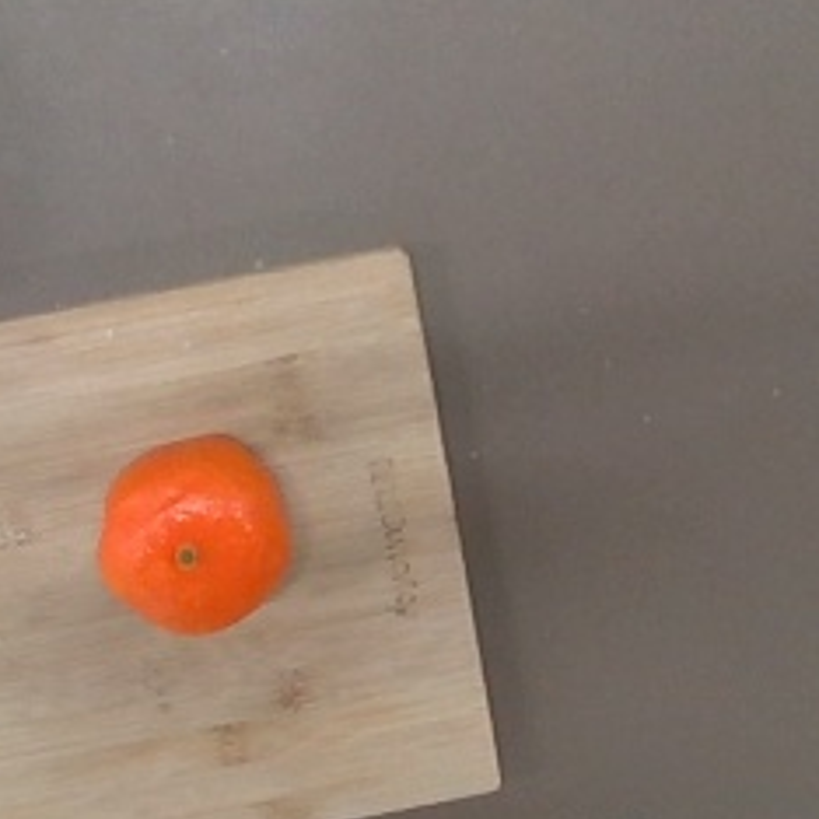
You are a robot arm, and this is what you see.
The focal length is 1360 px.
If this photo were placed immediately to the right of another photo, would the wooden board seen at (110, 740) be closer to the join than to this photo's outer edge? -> yes
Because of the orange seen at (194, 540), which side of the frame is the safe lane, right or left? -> right
